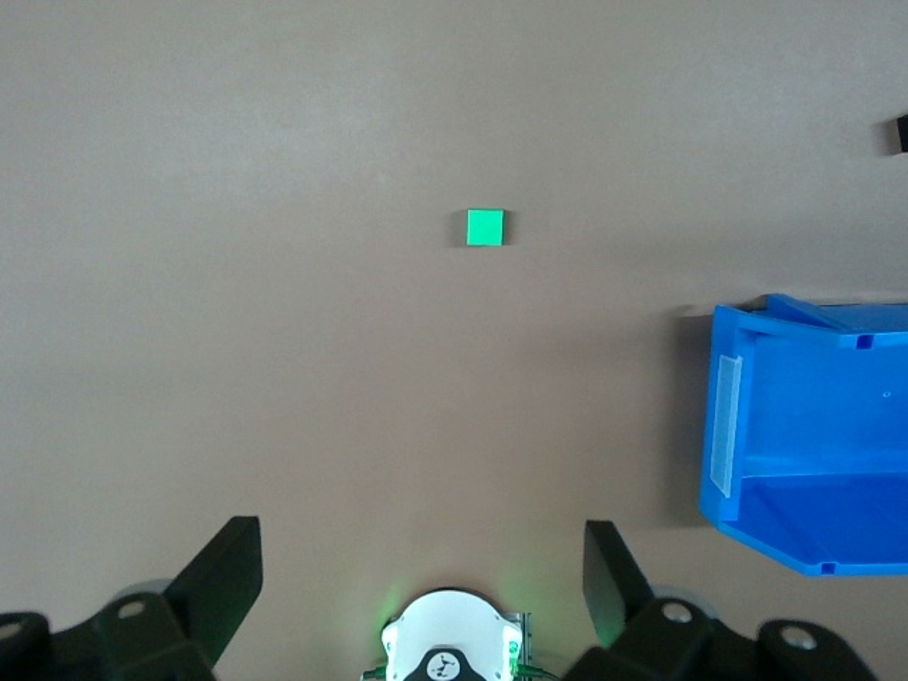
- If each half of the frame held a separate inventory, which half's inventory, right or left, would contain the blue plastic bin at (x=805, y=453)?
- right
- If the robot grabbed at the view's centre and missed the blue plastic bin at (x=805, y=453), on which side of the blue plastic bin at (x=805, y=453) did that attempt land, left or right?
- left
